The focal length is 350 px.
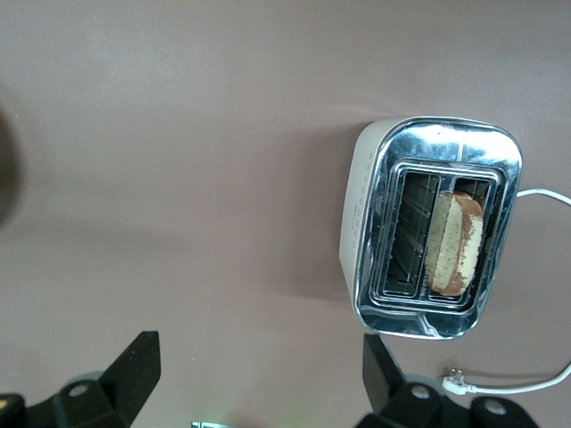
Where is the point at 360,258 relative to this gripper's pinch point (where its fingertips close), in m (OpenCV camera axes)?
(0.092, -0.013, 0.218)

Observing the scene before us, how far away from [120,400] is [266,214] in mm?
443

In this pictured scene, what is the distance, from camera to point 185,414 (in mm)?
659

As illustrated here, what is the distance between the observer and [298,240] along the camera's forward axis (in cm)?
56.3

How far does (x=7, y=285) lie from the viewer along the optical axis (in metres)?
0.603

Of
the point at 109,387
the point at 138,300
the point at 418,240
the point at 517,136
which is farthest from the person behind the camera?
the point at 138,300

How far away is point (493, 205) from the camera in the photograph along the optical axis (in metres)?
0.360

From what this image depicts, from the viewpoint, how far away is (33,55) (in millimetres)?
508

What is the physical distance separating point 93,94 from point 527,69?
64.0cm

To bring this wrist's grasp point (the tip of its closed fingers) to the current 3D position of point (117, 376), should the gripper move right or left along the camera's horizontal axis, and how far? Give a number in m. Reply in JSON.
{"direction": "left", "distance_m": 0.046}

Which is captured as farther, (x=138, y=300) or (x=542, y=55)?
(x=138, y=300)

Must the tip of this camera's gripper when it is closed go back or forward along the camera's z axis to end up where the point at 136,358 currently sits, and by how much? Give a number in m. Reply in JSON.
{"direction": "back", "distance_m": 0.037}

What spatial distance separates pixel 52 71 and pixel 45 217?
0.759 feet

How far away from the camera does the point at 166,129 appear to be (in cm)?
52.7

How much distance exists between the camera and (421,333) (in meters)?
0.393

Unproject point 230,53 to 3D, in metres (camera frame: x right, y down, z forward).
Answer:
(-0.083, -0.235, 0.498)

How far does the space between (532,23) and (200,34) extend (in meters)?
0.466

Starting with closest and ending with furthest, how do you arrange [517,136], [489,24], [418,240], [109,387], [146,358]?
[109,387], [146,358], [418,240], [489,24], [517,136]

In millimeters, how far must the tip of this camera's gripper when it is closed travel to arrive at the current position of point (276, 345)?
481

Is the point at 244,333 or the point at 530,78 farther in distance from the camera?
the point at 244,333

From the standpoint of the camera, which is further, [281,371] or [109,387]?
[281,371]

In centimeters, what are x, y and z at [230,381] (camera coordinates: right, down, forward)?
(-10.6, 30.7, 63.6)

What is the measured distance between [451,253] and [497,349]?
39.2 cm

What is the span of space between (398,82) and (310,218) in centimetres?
24.0

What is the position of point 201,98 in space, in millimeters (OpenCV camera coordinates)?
(-129, -175, 514)

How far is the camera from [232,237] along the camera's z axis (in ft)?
1.857

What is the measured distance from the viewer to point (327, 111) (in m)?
0.513
